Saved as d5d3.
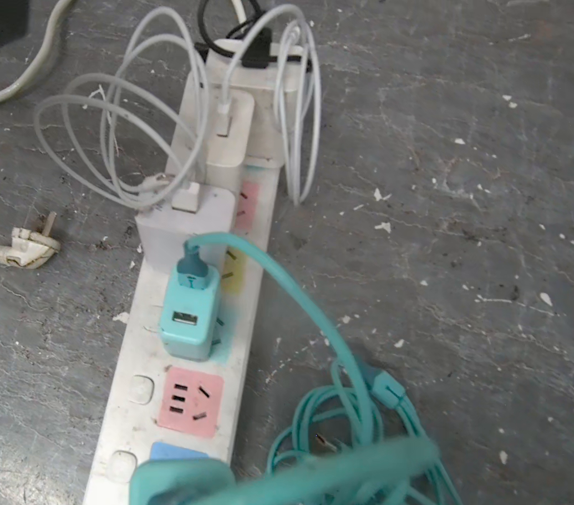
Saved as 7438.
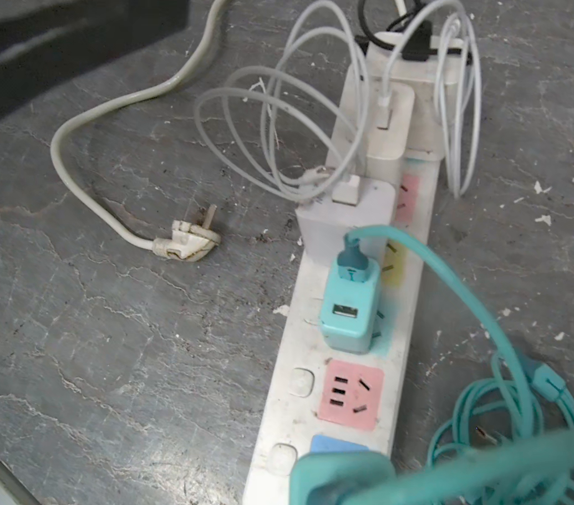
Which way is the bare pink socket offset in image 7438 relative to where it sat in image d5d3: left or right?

right

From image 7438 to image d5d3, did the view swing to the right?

yes

